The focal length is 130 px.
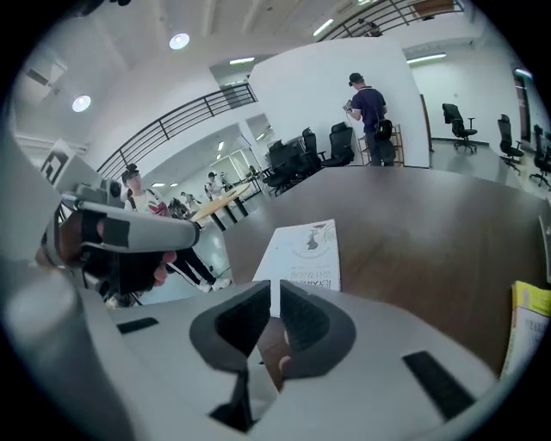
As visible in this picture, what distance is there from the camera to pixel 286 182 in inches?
108.36

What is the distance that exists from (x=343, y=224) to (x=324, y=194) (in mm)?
239

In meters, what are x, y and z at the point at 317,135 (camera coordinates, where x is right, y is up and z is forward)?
(1.004, 1.954, 2.718)

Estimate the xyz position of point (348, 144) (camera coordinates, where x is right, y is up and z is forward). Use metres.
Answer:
(1.376, 1.381, 2.067)

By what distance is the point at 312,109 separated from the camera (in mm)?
2366

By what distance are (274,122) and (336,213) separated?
14.170 ft

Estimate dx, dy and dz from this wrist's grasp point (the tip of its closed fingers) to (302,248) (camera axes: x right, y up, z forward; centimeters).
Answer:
(7.9, -2.7, 22.2)

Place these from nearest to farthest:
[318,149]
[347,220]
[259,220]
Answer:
[347,220]
[259,220]
[318,149]

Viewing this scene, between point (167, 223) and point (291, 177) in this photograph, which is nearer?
point (167, 223)

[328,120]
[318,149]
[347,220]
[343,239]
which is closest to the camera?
[343,239]

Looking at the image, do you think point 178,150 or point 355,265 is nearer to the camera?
point 355,265

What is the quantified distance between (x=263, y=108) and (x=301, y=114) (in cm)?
169.6

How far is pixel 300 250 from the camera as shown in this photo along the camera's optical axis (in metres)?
0.328

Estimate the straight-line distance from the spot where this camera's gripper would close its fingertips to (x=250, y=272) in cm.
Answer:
25.9

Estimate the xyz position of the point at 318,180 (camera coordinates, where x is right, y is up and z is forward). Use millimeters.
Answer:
(252, 213, 709)

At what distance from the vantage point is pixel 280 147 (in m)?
2.651

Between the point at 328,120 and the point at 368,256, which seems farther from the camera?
the point at 328,120

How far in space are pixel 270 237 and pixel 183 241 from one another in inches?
13.99

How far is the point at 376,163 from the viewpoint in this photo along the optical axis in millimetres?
1495

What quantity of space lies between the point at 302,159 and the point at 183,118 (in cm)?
372.4

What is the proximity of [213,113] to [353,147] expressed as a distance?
4.062m

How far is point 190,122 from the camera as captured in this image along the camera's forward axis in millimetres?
2968

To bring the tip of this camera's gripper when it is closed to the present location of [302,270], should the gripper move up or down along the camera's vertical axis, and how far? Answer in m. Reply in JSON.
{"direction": "down", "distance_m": 0.065}

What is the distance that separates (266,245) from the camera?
409 mm

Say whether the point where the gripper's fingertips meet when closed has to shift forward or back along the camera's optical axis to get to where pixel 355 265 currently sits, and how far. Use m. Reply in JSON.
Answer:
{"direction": "forward", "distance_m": 0.118}

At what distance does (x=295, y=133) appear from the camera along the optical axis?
3177mm

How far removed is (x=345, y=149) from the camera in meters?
2.005
